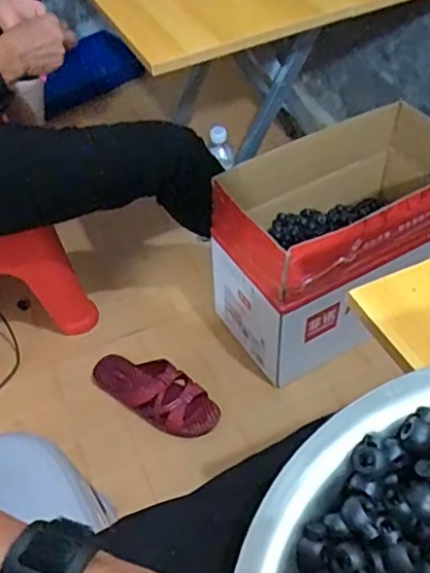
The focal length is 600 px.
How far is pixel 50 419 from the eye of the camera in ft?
3.238

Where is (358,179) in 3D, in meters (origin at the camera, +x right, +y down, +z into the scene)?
(0.259, -0.194, 1.115)

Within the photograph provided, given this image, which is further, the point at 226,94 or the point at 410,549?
the point at 226,94

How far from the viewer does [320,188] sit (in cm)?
107.7

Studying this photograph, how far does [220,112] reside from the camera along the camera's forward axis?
5.263ft

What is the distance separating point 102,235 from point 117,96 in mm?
677

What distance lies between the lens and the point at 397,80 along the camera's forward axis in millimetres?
1290

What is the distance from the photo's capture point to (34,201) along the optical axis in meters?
0.871

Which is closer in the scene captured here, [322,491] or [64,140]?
[322,491]

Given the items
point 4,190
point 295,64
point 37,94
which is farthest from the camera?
point 37,94

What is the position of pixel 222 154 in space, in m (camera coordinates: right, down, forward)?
(0.014, -0.278, 1.267)

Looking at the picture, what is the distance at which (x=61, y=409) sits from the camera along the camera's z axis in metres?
1.004

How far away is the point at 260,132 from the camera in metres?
1.203

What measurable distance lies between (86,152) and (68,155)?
0.026m

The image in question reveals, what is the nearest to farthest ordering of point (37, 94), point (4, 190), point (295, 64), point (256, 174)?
point (4, 190) → point (256, 174) → point (295, 64) → point (37, 94)

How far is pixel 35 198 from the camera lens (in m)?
0.868

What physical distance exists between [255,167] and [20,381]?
21.72 inches

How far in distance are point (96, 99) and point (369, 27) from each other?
0.806 m

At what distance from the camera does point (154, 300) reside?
1.177m

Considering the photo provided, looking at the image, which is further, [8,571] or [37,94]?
[37,94]

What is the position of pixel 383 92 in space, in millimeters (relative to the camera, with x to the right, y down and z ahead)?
(368, -428, 1355)

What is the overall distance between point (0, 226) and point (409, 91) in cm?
88.4

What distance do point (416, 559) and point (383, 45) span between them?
1202 millimetres
